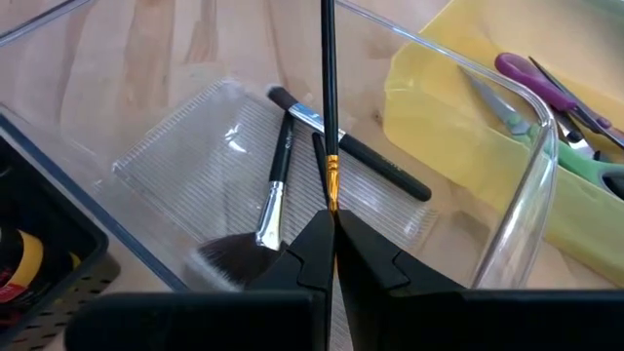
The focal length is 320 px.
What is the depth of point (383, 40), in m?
0.313
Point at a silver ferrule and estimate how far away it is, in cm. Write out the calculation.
Position in the image: (269, 224)
Opposite edges: (267, 247), (273, 181)
Apparent size = sqrt((273 - 267)**2 + (247 - 181)**2) = 66 px
Physical size ~ 4.7 cm
Distance = focal length * physical size / apparent size = 320 * 4.7 / 66 = 22.8 cm
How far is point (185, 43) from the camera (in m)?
0.304
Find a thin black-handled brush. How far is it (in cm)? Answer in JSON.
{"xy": [280, 97], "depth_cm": 26.8}
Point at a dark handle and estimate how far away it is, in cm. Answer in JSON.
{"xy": [278, 175], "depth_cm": 22.8}
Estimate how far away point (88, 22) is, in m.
0.315
